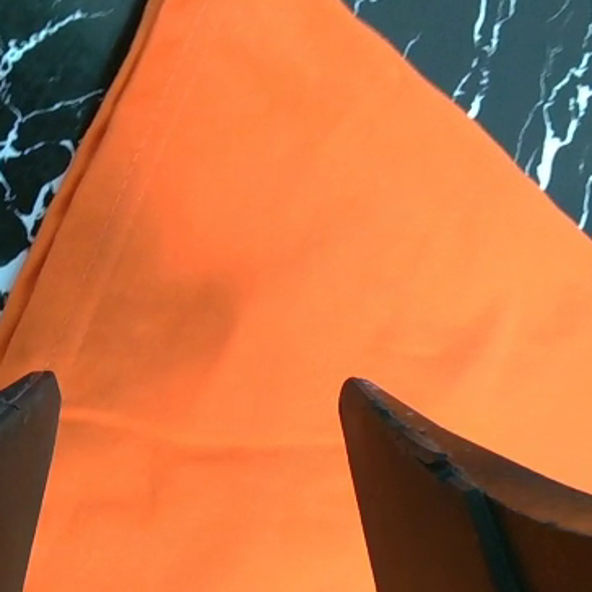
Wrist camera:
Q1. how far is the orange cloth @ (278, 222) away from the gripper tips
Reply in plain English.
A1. It measures 7.2 centimetres.

